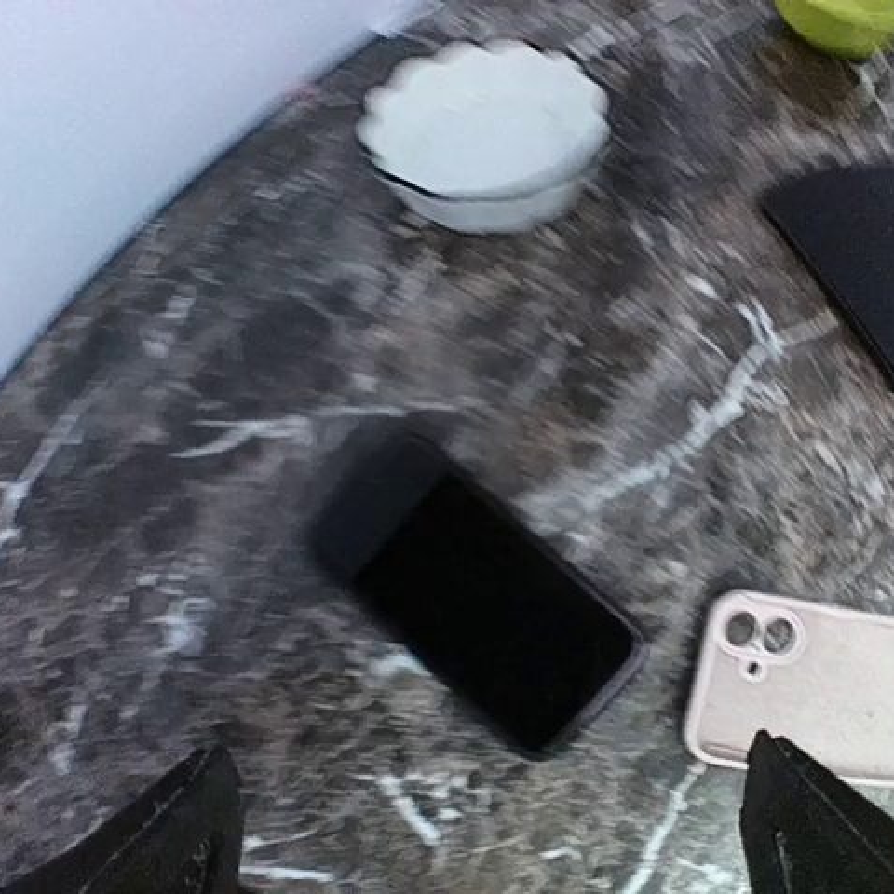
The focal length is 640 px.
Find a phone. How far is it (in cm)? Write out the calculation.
Pixel: (479, 596)
Edge pixels: (414, 655), (529, 531)
Size in the image = √((529 − 414)² + (655 − 531)²) = 169 px
Physical size ≈ 7.3 cm
Depth = focal length × physical size ÷ size in the image = 640 × 7.3 ÷ 169 = 27.6 cm
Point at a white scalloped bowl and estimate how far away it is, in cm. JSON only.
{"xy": [487, 135], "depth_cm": 35.9}
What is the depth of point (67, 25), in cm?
27.4
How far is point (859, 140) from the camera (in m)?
0.341
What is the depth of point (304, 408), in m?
0.323
